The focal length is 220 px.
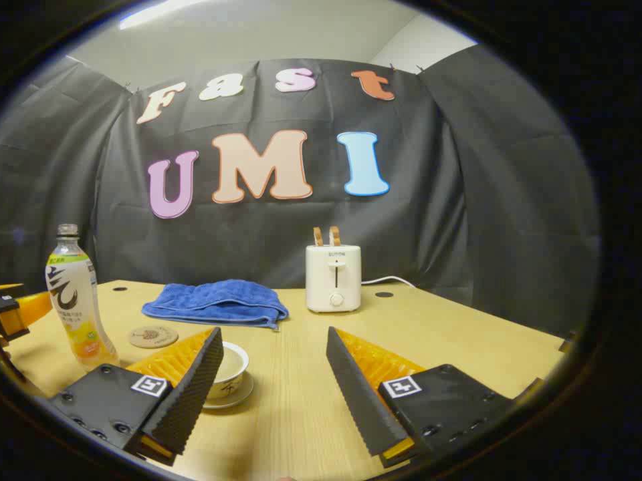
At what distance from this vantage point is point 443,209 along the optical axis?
761 millimetres

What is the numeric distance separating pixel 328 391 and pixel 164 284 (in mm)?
878

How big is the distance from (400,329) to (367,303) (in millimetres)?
182

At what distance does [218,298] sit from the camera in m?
0.427

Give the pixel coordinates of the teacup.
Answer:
(233, 367)

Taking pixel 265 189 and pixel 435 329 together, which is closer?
pixel 435 329

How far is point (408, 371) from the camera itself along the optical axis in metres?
0.087

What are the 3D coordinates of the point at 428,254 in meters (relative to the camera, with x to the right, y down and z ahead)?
(0.425, 0.057, 0.772)

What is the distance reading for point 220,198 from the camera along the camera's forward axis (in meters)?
0.765

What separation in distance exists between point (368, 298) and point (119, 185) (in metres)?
1.271

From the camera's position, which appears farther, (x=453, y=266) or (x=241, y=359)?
(x=453, y=266)

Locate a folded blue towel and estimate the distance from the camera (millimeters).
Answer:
(218, 300), 423 millimeters

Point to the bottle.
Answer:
(74,300)

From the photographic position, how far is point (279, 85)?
79.3 centimetres

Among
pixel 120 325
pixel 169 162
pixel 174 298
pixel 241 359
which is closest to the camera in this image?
pixel 241 359

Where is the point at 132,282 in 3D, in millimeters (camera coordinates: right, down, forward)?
(-808, 207, 650)

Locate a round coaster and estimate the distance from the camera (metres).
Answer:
[153, 335], 0.265 metres

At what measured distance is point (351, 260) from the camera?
0.487m

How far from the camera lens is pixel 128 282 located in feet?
2.051

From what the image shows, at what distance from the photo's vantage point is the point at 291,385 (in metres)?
0.207

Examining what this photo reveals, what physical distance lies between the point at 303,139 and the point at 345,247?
0.592 meters

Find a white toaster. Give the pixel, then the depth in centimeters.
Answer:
(332,278), 48.4 centimeters
